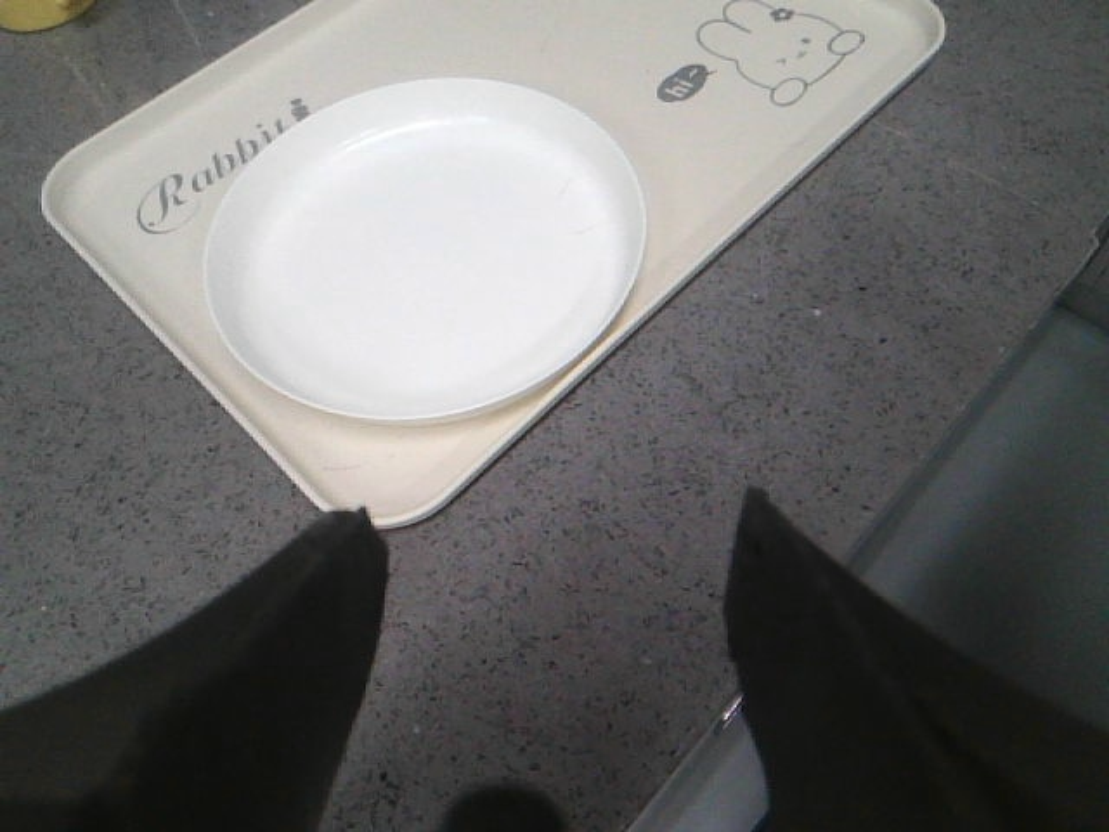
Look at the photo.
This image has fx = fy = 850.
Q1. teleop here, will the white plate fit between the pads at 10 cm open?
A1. No

